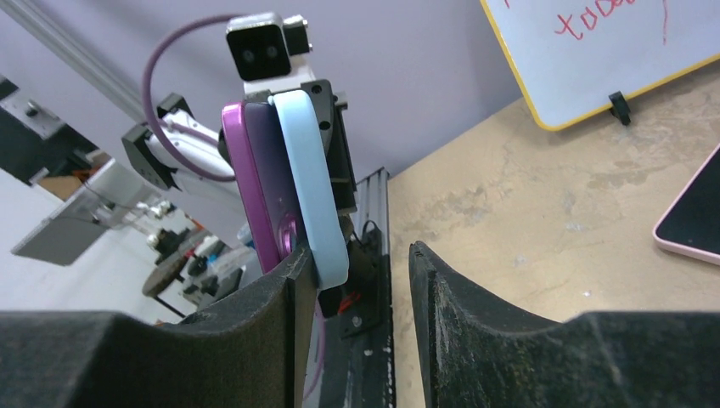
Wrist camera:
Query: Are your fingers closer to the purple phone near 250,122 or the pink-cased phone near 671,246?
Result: The purple phone.
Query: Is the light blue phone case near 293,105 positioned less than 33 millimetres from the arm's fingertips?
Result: No.
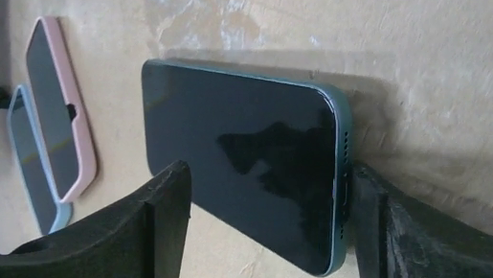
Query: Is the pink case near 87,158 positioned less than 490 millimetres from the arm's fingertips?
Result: Yes.
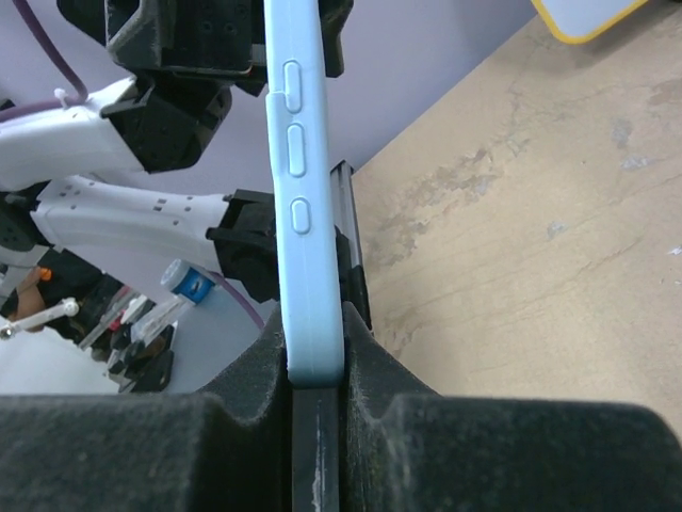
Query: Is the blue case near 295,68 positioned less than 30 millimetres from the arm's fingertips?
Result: No.
